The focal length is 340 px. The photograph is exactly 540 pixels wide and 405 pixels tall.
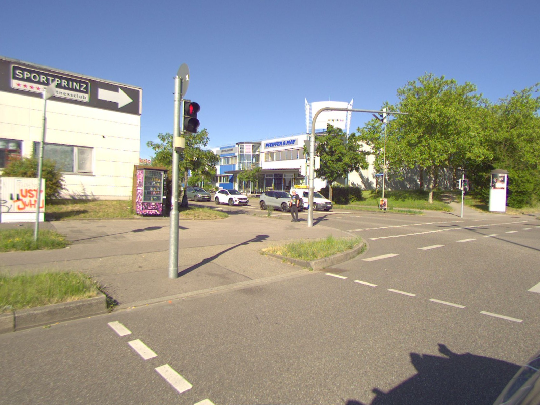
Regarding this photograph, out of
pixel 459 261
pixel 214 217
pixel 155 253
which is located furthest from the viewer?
pixel 214 217

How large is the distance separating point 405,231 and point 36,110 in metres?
17.5

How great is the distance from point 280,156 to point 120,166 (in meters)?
44.4

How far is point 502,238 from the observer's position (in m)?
13.0

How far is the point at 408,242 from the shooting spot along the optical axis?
1127 centimetres

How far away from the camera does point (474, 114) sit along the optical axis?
4561 centimetres

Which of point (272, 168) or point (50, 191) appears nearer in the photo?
point (50, 191)

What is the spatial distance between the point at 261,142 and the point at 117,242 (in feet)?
187

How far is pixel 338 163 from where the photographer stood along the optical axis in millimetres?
37233

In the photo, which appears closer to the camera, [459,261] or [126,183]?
[459,261]

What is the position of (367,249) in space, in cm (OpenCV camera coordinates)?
(282, 131, 981)

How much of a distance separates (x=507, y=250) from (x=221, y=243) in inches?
328

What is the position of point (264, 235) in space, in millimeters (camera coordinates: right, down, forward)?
(-180, 1060, 11402)

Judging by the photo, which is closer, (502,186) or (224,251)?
(224,251)

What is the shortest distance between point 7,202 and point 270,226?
930 centimetres

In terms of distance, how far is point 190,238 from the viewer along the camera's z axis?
9800 mm

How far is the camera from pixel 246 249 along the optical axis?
848cm

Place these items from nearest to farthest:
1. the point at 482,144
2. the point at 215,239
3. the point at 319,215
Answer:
the point at 215,239, the point at 319,215, the point at 482,144

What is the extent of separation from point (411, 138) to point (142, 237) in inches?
1463

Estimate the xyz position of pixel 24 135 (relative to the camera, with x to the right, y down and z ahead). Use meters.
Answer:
(-11.10, -2.93, 14.97)

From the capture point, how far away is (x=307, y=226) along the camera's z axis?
50.1 ft

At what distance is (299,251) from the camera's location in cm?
795

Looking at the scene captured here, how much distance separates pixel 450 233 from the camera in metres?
14.4
